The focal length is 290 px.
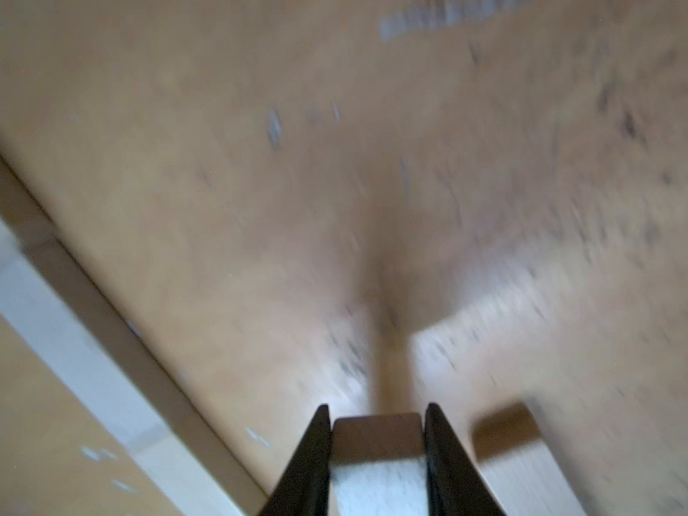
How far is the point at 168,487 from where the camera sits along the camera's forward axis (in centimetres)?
14.4

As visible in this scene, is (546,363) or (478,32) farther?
(546,363)

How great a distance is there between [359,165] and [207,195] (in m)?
0.059

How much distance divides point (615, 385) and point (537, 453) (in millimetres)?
40

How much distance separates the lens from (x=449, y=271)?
0.105 meters

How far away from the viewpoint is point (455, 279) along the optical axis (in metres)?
0.105

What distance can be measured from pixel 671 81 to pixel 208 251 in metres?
0.164

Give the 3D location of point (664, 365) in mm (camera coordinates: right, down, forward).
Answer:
(122, 38, 99)

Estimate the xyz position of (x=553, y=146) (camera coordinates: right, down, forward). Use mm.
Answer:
(68, -34, 87)

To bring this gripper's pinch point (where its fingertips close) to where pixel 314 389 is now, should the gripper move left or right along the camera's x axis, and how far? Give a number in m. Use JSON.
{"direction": "left", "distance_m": 0.022}

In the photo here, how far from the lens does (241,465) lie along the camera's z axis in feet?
0.497

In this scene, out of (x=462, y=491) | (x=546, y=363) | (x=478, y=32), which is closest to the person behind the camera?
(x=462, y=491)

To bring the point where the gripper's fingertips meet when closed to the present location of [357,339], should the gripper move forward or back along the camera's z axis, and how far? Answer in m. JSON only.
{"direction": "forward", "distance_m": 0.024}

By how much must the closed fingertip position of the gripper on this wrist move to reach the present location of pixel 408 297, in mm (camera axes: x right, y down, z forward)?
(16, -36, 15)

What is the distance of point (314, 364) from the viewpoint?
0.416 ft

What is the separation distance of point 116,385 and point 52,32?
0.408 feet

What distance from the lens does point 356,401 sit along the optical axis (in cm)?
12.8

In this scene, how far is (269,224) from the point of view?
4.44 inches

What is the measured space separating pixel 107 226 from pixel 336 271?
9.4cm

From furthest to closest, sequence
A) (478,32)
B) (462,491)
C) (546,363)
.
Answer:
(546,363)
(478,32)
(462,491)

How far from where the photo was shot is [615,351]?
0.101 metres

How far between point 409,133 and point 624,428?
140mm

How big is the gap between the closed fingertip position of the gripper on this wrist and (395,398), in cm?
3.3

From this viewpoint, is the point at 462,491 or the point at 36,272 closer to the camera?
the point at 462,491

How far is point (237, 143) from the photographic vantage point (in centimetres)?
10.7

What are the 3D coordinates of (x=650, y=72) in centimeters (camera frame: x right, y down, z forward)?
(9.1, -5.2, 7.7)

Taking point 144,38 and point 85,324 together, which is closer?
point 144,38
